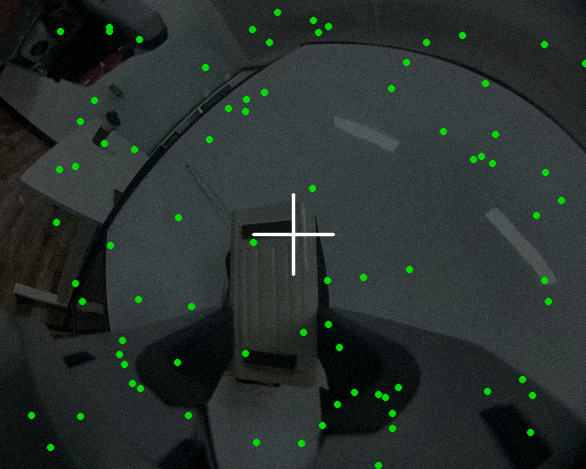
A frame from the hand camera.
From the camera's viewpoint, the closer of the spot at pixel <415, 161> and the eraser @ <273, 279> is the eraser @ <273, 279>.
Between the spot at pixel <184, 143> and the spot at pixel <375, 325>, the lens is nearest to the spot at pixel <375, 325>.
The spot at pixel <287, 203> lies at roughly 3.9 inches from the camera.
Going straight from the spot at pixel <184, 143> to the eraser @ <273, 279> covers 16.9 inches.
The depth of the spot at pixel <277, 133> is 8.9 inches.
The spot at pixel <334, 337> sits 2.9 inches from the camera.
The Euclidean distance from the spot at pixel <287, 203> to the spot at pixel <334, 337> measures 3.0 inches.
